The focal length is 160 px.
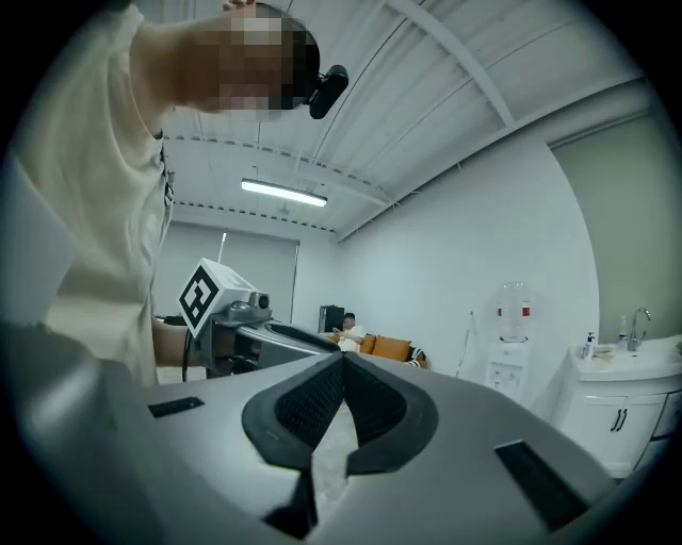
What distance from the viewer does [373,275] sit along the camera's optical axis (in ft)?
9.103

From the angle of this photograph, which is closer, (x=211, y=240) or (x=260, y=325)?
(x=260, y=325)

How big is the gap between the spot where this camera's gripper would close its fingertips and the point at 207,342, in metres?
0.127

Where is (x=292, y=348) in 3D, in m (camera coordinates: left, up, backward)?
(0.048, -0.070, -0.138)

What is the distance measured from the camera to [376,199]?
7.619 ft

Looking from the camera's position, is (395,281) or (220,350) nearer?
(220,350)

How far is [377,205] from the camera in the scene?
8.612ft

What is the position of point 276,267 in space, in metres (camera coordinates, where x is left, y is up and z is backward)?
(1.565, 0.151, -3.548)

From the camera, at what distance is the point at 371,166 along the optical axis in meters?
1.905

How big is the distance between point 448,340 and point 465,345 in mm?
267

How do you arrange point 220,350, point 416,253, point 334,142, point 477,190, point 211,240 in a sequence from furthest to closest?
point 211,240, point 416,253, point 334,142, point 477,190, point 220,350

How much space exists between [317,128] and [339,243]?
2.898 meters

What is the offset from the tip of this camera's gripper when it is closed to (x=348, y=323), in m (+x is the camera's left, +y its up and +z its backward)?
(-0.086, -0.754, -2.475)

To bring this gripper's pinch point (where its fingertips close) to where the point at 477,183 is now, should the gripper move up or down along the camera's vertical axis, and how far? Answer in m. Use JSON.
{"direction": "up", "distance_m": 1.022}

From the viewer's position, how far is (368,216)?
288.2 cm

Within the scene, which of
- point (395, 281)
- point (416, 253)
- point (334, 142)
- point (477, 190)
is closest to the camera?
point (477, 190)

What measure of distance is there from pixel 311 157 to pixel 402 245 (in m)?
1.735

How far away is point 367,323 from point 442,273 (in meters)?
1.568

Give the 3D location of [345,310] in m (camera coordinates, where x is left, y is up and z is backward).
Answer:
(-0.035, -0.795, -3.475)

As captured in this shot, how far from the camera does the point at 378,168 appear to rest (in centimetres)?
192.5

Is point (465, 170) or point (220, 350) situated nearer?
point (220, 350)

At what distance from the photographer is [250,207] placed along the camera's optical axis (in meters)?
2.915

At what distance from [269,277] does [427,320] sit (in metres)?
3.227

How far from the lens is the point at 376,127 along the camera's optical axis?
52.00 inches

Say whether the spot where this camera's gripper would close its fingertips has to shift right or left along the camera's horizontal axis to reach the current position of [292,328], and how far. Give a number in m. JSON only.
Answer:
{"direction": "left", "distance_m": 0.056}

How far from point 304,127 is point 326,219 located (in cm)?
215.6

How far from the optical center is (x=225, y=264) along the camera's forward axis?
306.2cm
